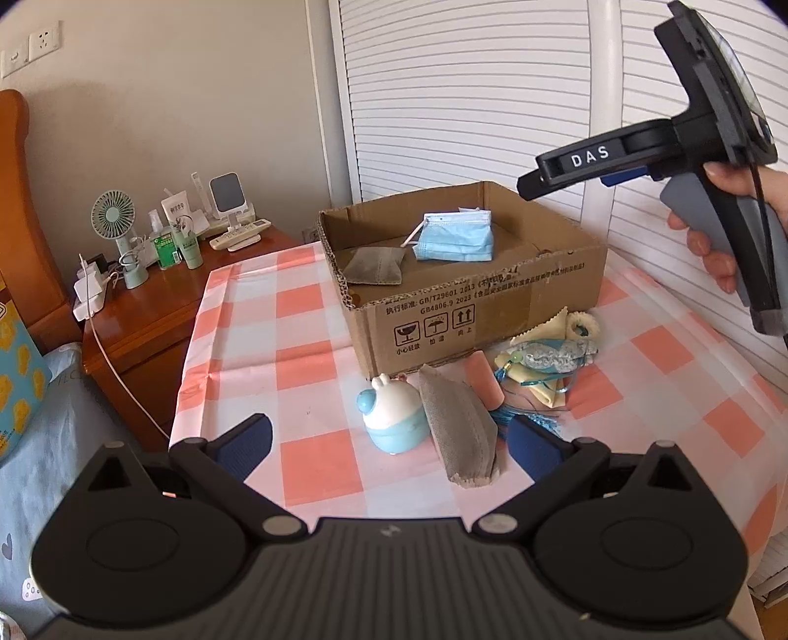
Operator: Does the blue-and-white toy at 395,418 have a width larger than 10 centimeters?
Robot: No
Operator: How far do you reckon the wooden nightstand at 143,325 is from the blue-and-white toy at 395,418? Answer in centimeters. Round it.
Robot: 52
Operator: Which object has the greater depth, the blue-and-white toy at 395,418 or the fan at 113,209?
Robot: fan
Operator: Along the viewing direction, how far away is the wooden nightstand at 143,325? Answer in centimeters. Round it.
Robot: 52
